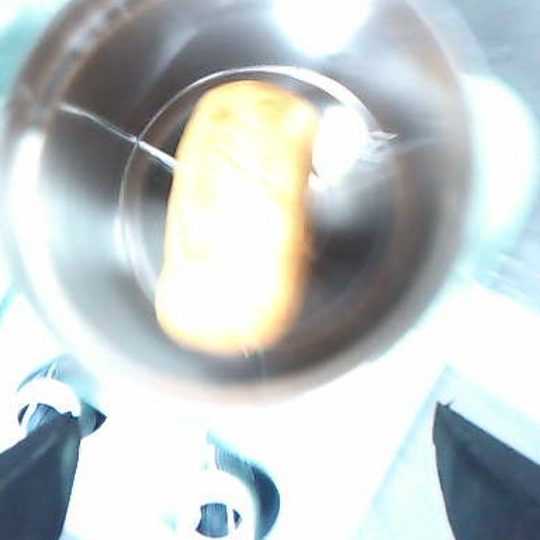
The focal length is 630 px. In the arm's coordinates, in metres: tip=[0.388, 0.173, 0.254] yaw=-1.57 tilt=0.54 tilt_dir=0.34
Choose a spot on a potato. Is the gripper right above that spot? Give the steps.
Potato: at (234, 211)
Going straight down, the gripper lands at: (305, 406)
Gap right in the image ≈ -0.021 m
Gap up in the image ≈ 0.061 m
Image right, in the arm's axes = (cos(yaw), sin(yaw)) = (cos(-1.57), sin(-1.57)) = (0.001, -1.000)
Image up, in the arm's axes = (-sin(yaw), cos(yaw)) = (1.000, 0.001)
Move = gap right × image right + gap up × image up = -0.021 × (0.001, -1.000) + 0.061 × (1.000, 0.001) = (0.061, 0.021) m
Goal = tip + move = (0.388, 0.173) + (0.061, 0.021) = (0.449, 0.194) m
Length of the move = √(0.061² + 0.021²) = 0.065 m
Lined up (within 0.02 m)? 0.065 ≥ 0.02, so no
